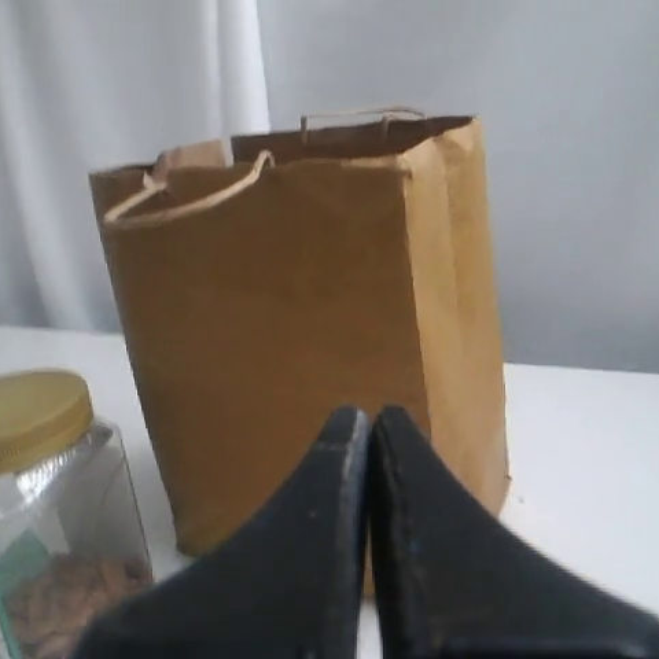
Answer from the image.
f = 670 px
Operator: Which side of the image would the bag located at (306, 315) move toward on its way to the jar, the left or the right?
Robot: left
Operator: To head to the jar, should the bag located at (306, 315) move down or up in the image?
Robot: down
